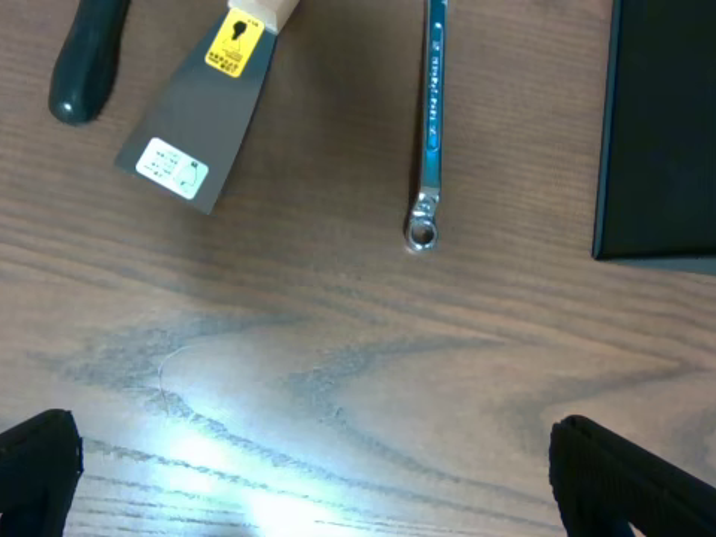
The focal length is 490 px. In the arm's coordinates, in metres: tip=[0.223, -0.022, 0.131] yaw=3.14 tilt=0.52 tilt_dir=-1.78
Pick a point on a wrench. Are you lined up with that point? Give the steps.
Wrench: at (421, 228)
Spot straight below the gripper: (280, 352)
Error right in the picture ≈ 0.069 m
Error up in the picture ≈ 0.061 m
Picture right, in the arm's axes = (cos(yaw), sin(yaw)) = (cos(3.14), sin(3.14)) = (-1.000, 0.002)
Picture up, in the arm's axes = (-sin(yaw), cos(yaw)) = (-0.002, -1.000)
Move = error right * picture right + error up * picture up = 0.069 * (-1.000, 0.002) + 0.061 * (-0.002, -1.000) = (-0.069, -0.061) m
Goal = tip + move = (0.223, -0.022) + (-0.069, -0.061) = (0.154, -0.083) m
Distance to move = sqrt((-0.069)^2 + (-0.061)^2) = 0.092 m
Lined up (within 0.02 m)? 0.092 >= 0.02, so no
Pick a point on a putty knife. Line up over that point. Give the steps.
Putty knife: at (182, 146)
Spot straight below the gripper: (280, 352)
Error right in the picture ≈ -0.048 m
Error up in the picture ≈ 0.097 m
Picture right, in the arm's axes = (cos(yaw), sin(yaw)) = (cos(3.14), sin(3.14)) = (-1.000, 0.002)
Picture up, in the arm's axes = (-sin(yaw), cos(yaw)) = (-0.002, -1.000)
Move = error right * picture right + error up * picture up = -0.048 * (-1.000, 0.002) + 0.097 * (-0.002, -1.000) = (0.048, -0.097) m
Goal = tip + move = (0.223, -0.022) + (0.048, -0.097) = (0.271, -0.119) m
Distance to move = sqrt(0.048^2 + (-0.097)^2) = 0.108 m
Already lined up (within 0.02 m)? 0.108 >= 0.02, so no
